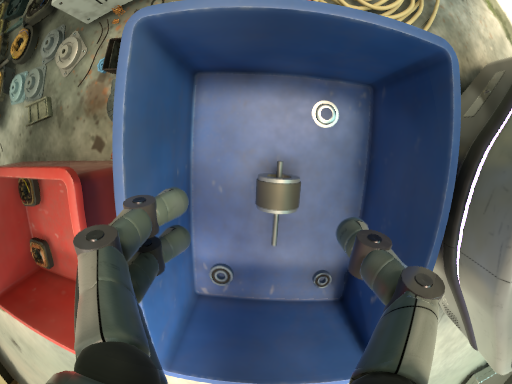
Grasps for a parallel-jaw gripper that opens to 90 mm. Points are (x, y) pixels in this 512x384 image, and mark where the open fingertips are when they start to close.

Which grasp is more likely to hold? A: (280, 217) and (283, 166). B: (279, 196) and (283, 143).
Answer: A

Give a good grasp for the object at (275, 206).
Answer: [[275, 215], [279, 167]]

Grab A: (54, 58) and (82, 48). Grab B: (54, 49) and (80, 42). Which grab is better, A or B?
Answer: A

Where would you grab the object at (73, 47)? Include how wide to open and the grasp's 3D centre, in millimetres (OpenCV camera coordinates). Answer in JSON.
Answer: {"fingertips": [[64, 72], [69, 35]], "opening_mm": 81, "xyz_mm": [-365, -267, 299]}

